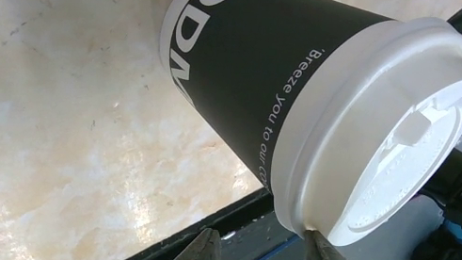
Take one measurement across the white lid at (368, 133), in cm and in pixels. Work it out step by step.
True size: about 8.2 cm
Opposite edges: (283, 223), (461, 37)
Size in pixels = sqrt((461 - 283)^2 + (223 - 37)^2) = 257 px
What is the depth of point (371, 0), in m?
0.276
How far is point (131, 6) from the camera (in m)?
0.170
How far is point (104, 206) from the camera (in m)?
0.227
